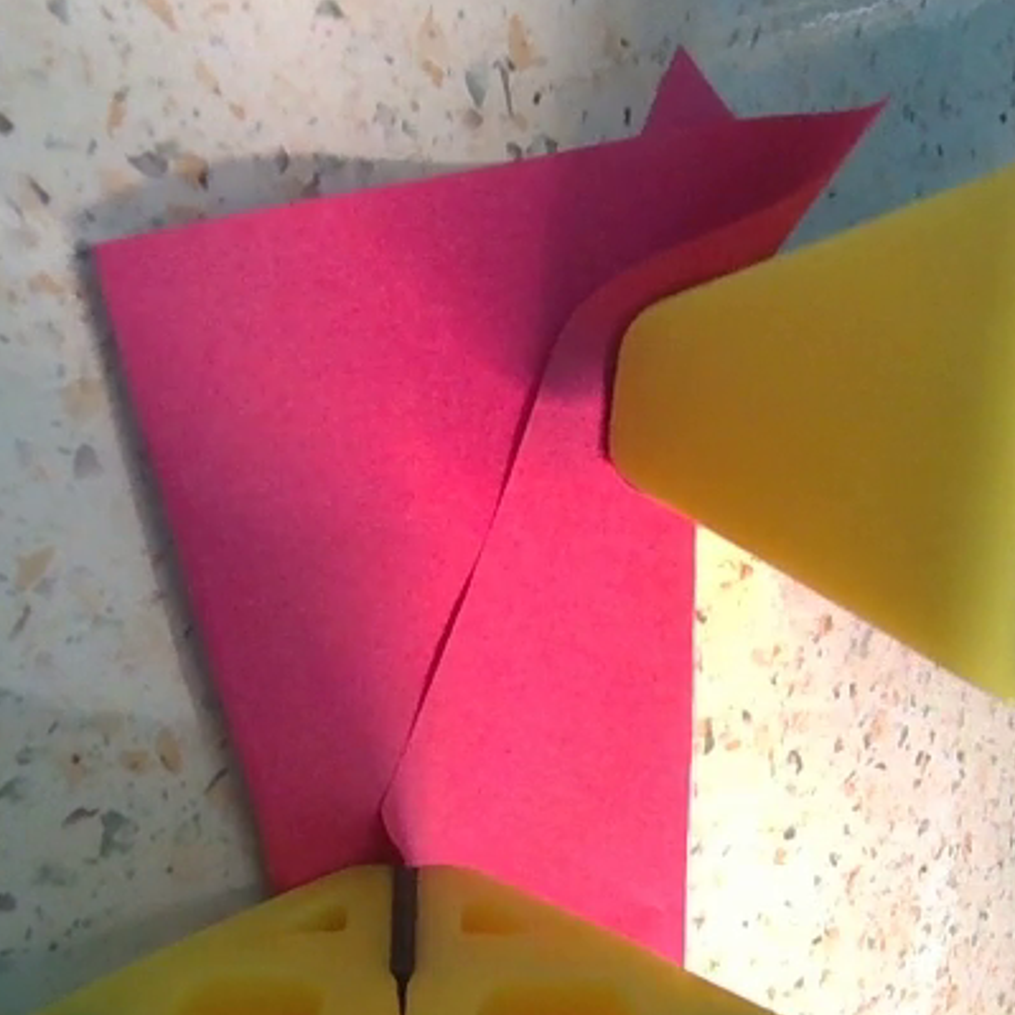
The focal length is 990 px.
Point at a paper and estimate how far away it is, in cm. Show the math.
Location: (331, 357)
Edges: (325, 870), (487, 169)
Span in the image = sqrt((487 - 325)**2 + (870 - 169)**2) = 719 px
Physical span ~ 6.4 cm
Depth = focal length * physical span / span in the image = 990 * 6.4 / 719 = 8.8 cm
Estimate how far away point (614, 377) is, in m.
0.099
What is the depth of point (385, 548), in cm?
8.7
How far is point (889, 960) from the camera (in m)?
0.163
